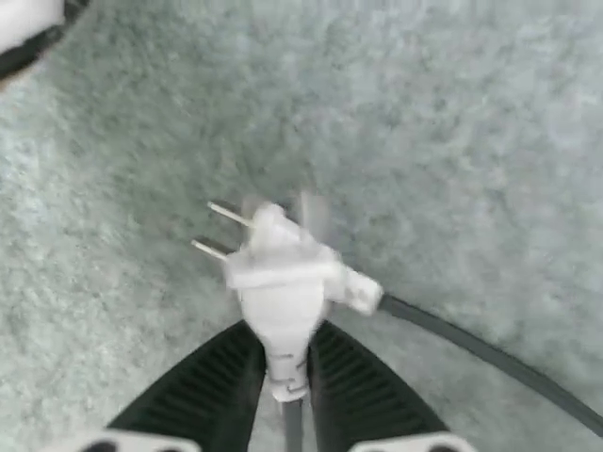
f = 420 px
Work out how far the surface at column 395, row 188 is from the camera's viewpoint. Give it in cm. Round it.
12 cm
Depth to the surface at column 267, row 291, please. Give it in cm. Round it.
11 cm
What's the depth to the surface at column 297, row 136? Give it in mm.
123 mm
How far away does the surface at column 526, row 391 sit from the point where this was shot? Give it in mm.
141 mm
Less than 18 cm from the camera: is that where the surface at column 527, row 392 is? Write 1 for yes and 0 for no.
1
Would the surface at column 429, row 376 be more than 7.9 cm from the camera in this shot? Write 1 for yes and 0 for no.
1
